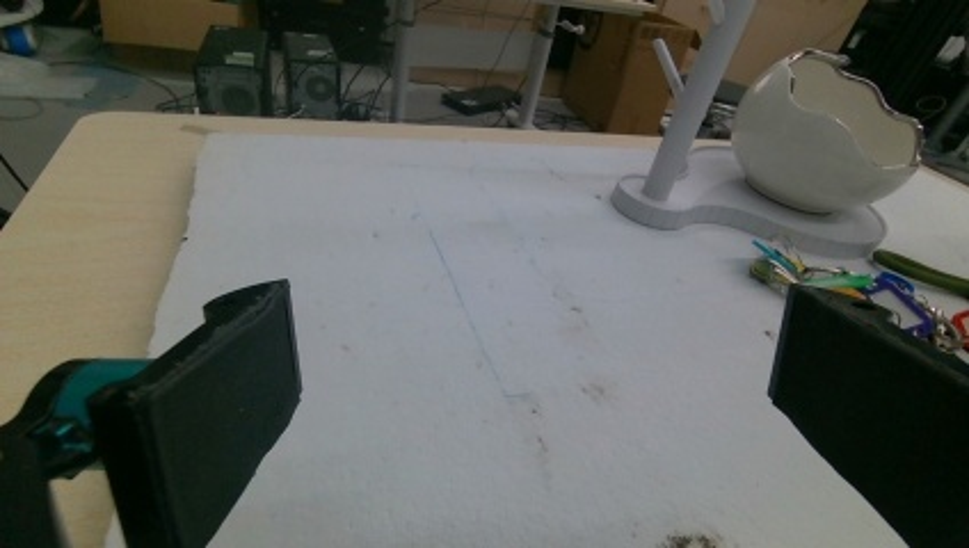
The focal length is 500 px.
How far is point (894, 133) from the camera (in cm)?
39.2
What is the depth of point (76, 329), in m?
0.220
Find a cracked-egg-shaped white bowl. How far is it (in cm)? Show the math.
Pixel: (826, 144)
Edge pixels: (755, 85), (883, 196)
Size in the image = sqrt((883 - 755)^2 + (196 - 85)^2) = 169 px
Real size ≈ 12.2 cm
Distance = focal length * real size / size in the image = 500 * 12.2 / 169 = 36.1 cm
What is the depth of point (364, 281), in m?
0.253
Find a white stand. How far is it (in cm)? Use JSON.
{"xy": [714, 199], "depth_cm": 38.0}
